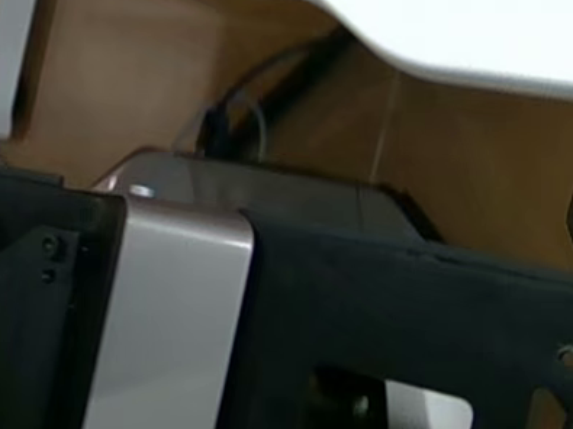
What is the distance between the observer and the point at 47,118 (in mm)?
1191

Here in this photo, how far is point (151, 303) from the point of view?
347mm

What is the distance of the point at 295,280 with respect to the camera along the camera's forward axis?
333 mm

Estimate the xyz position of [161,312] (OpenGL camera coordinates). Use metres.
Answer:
(-0.047, -0.036, -0.345)

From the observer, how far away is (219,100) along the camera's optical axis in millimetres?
1122

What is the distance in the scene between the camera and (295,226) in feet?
1.10

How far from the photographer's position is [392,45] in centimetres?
33.1

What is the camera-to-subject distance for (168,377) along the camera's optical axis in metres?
0.34

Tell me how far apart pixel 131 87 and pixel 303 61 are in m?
0.22

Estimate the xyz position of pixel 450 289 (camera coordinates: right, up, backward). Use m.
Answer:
(0.051, -0.025, -0.318)

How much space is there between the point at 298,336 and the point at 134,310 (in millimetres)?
64

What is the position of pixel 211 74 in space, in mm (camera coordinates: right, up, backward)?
(-95, 167, -1130)

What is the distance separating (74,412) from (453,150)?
73.9 centimetres

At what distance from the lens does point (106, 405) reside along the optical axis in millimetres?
346

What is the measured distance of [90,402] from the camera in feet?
1.14
